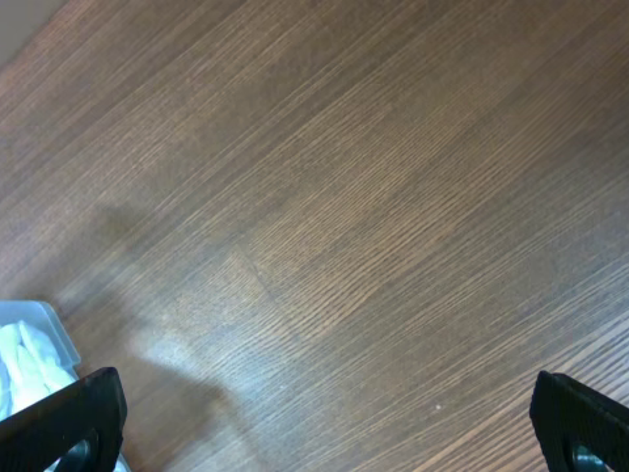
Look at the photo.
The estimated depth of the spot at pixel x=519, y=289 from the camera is thirty centimetres.
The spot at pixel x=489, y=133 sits thirty-one centimetres from the camera.
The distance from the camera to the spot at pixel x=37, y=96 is forty-two centimetres.
